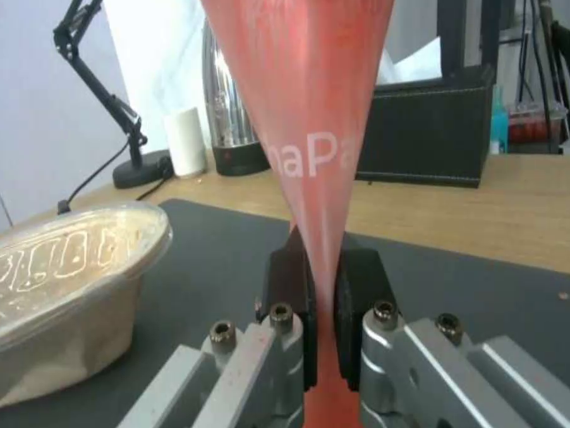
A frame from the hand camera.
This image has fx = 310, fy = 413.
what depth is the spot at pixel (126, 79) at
101.6 cm
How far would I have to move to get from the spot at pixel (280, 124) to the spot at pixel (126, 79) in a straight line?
111.2 cm
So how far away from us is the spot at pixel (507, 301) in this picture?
21.2 cm
